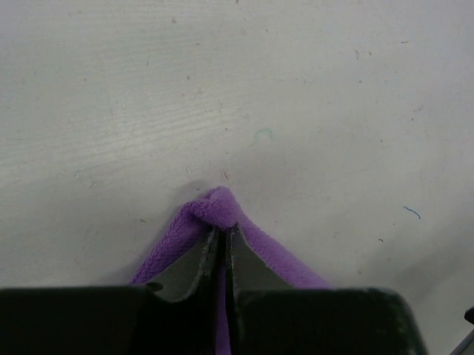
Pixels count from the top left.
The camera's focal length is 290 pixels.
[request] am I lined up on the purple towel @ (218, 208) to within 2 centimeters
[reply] yes
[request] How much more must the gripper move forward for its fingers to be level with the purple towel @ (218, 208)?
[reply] around 0.6 centimeters
